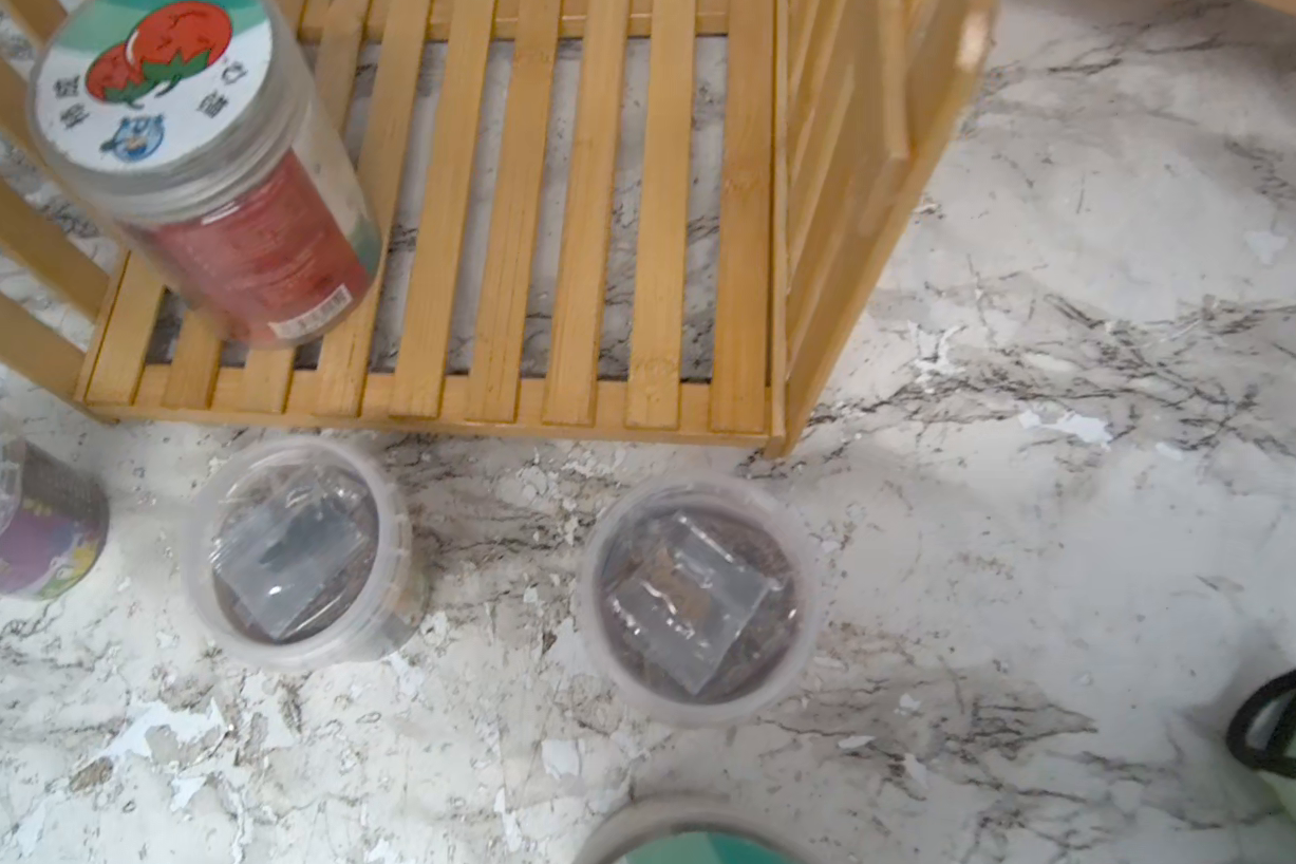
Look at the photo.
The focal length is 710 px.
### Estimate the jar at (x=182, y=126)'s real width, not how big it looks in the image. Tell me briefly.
The width of the jar at (x=182, y=126) is 75 mm.

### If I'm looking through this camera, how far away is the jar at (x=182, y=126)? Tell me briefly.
The camera sees the jar at (x=182, y=126) at a depth of 208 mm.

